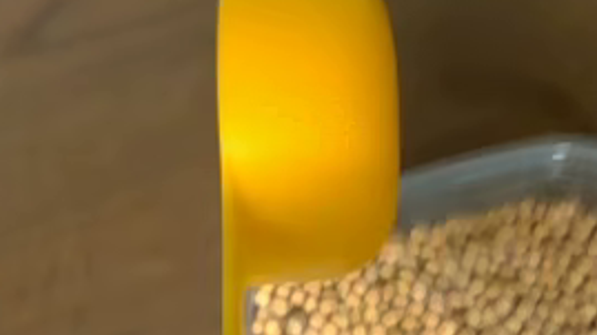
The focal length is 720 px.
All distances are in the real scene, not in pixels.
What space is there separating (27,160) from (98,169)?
0.045m

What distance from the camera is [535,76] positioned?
1.156 ft

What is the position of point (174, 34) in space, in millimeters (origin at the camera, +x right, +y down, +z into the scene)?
(-70, -74, 399)

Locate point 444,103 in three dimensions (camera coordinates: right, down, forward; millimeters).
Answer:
(69, -31, 356)

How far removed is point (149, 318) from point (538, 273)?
0.176 meters

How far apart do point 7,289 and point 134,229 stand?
75 mm

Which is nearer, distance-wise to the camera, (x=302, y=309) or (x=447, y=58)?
(x=302, y=309)

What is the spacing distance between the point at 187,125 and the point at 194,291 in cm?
8.9

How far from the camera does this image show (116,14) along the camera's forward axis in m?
0.410

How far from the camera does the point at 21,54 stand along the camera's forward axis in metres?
0.413

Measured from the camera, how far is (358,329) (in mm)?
264

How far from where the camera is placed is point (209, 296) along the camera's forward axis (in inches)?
13.43

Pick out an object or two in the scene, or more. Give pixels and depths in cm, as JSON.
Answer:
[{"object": "bright yellow scoop", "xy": [305, 116], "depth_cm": 9.7}, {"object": "tan beans", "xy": [498, 327], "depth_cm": 27.3}]

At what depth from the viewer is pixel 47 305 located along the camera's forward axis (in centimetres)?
35.4

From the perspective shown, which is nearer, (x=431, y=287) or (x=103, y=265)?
(x=431, y=287)

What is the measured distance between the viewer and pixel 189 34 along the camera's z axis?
39.7 cm

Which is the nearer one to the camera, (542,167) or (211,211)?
(542,167)

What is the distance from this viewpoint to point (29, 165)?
0.386m
